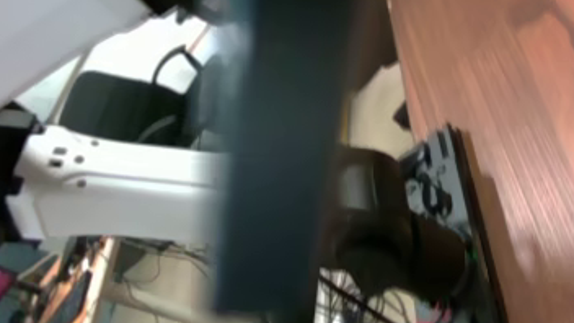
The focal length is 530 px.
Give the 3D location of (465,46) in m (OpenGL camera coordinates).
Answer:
(0.191, 0.123, -0.561)

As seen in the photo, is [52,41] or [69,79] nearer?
[52,41]

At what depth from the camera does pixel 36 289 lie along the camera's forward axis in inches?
81.74

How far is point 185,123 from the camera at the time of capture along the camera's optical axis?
102.28 inches

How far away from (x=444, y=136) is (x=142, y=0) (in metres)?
0.357

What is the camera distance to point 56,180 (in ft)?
1.065

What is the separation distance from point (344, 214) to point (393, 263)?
0.170 ft

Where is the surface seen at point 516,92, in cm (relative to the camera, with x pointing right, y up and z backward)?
(20.8, 6.3, -47.5)

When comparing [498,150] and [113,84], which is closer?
[498,150]

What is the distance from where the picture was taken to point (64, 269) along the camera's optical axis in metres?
1.820

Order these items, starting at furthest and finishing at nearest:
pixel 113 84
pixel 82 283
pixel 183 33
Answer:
pixel 183 33
pixel 113 84
pixel 82 283

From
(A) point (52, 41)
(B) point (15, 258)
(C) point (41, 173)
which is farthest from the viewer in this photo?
(B) point (15, 258)

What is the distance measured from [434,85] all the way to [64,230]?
40.6 cm

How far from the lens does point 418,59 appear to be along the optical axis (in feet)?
2.054

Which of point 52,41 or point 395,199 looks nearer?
point 52,41

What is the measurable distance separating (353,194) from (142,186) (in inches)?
5.35

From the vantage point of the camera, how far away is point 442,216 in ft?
1.496

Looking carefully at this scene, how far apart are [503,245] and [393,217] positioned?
128 mm

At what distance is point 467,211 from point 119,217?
0.273 m

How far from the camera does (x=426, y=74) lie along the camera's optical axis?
1.964 feet

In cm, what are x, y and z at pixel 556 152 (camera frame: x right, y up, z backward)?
(21.3, 0.7, -41.4)

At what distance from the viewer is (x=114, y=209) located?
337 millimetres

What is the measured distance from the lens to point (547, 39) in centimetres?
46.8
